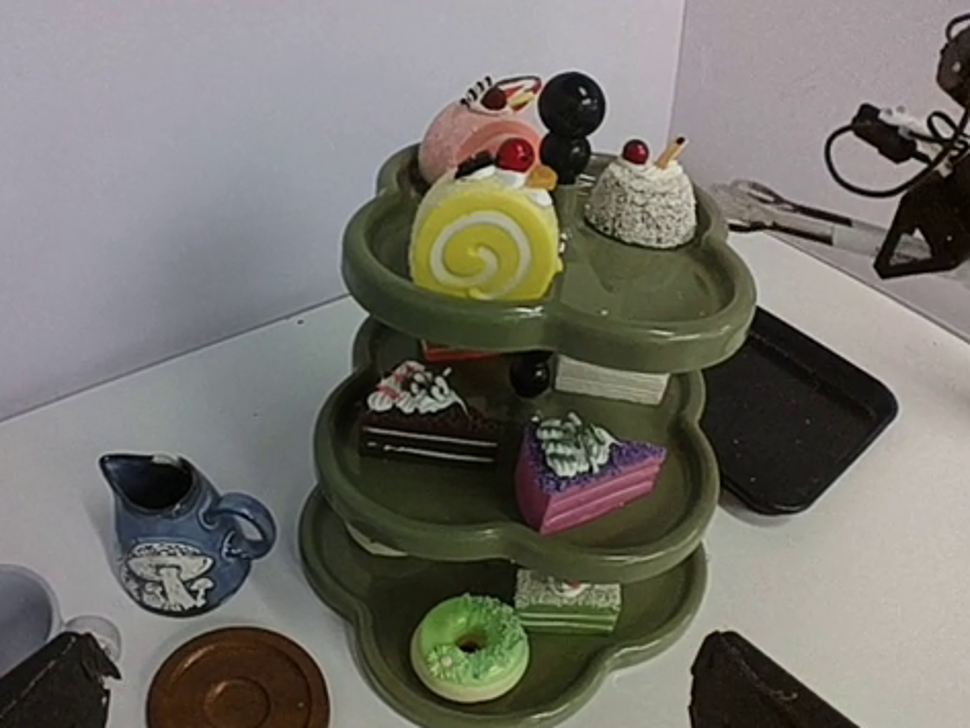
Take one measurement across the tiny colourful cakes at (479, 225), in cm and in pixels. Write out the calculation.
Real size: about 5.6 cm
Endpoints: (413, 225), (558, 225)
Apparent size = 558 - 413 = 145 px
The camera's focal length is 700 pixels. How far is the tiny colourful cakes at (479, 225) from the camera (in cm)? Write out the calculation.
Distance from the camera = focal length * real size / apparent size = 700 * 5.6 / 145 = 27.0 cm
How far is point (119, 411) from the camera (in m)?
0.596
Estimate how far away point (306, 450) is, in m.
0.556
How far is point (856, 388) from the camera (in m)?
0.581
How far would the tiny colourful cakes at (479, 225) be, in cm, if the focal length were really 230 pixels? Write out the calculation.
Distance from the camera = focal length * real size / apparent size = 230 * 5.6 / 145 = 8.9 cm
